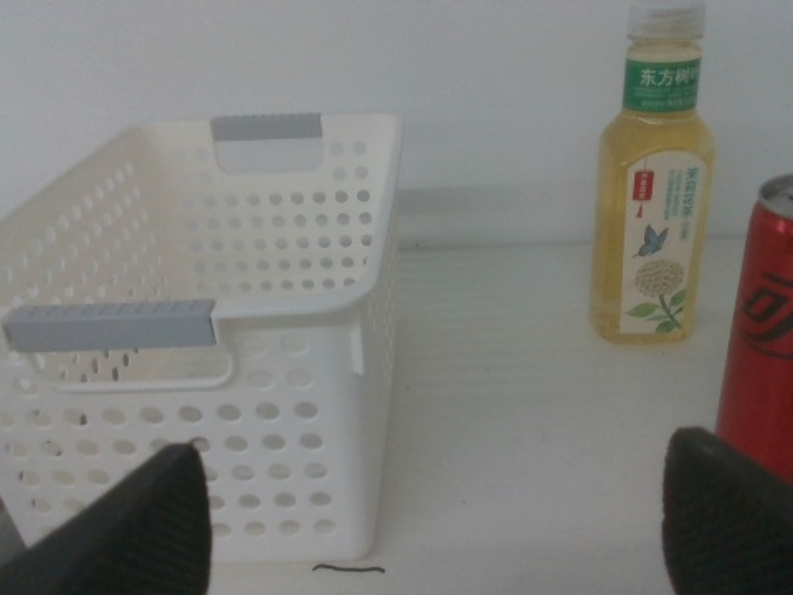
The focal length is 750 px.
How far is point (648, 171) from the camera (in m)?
0.428
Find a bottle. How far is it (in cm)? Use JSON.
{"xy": [656, 141], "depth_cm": 42.3}
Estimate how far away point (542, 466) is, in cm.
38.7
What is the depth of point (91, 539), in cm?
8.7
